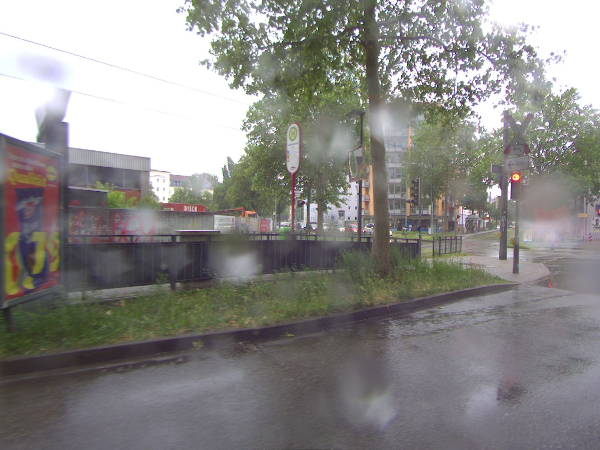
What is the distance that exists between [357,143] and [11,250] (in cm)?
784

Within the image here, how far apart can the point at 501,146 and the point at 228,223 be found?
1799cm

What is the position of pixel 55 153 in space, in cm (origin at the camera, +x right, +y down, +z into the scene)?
(-340, -95, 530)

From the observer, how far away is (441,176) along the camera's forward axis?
54648 millimetres

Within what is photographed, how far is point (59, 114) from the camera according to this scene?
598 cm

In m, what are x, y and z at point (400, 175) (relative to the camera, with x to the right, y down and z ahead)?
(16.29, -7.68, 58.81)

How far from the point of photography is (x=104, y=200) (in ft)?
52.5

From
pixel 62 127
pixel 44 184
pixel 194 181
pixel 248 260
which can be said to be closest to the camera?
pixel 44 184

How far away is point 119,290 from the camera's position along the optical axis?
21.1ft

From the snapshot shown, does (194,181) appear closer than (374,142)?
No

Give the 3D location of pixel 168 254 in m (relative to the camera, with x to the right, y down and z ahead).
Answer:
(-2.39, 0.51, 6.83)

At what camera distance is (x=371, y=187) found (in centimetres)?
847

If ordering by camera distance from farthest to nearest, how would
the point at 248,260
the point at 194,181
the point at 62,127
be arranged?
the point at 194,181 → the point at 248,260 → the point at 62,127

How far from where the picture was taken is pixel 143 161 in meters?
22.5

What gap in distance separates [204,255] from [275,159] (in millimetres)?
21603

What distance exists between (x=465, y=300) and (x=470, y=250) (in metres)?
13.8

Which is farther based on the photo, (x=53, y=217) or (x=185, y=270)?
(x=185, y=270)

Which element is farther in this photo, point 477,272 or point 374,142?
point 477,272

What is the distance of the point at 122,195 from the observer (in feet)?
58.1

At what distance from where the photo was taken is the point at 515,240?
2682 cm

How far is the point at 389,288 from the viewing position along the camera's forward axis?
23.8ft

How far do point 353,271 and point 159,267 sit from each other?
3.80m

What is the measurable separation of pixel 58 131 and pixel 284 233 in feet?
15.7
